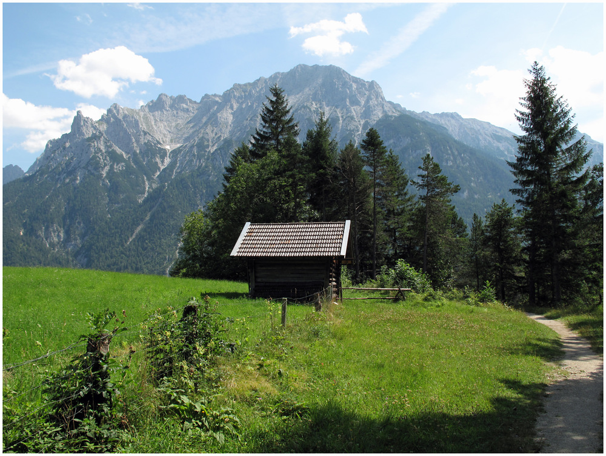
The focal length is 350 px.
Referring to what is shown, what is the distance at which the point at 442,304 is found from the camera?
67.8ft

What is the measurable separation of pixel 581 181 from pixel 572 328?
15634 millimetres

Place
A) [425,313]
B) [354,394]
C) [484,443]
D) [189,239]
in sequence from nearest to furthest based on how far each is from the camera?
[484,443], [354,394], [425,313], [189,239]

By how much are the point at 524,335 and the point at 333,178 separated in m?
27.7

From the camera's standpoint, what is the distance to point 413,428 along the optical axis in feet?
18.6

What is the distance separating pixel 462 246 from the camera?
45.8 metres

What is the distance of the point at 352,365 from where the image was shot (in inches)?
331

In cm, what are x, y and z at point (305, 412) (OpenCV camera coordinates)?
(5, 324, 608)

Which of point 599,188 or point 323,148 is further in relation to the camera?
point 323,148

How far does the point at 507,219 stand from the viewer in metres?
42.1

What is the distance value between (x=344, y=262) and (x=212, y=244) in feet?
83.4

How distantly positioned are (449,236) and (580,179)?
611 inches

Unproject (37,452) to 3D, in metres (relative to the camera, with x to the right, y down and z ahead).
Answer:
(-3.17, 2.69, 4.14)

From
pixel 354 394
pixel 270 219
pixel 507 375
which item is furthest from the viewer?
pixel 270 219

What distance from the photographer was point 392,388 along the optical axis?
23.8ft

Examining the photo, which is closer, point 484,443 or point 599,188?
point 484,443

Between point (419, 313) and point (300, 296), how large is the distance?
6.12 m

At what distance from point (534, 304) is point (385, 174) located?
1921 centimetres

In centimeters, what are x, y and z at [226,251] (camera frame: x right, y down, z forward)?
(-859, 263, 3903)

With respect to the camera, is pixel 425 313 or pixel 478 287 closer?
pixel 425 313

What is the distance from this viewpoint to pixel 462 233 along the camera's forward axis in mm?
58562

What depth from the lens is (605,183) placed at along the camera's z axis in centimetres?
2084

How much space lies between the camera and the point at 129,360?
227 inches
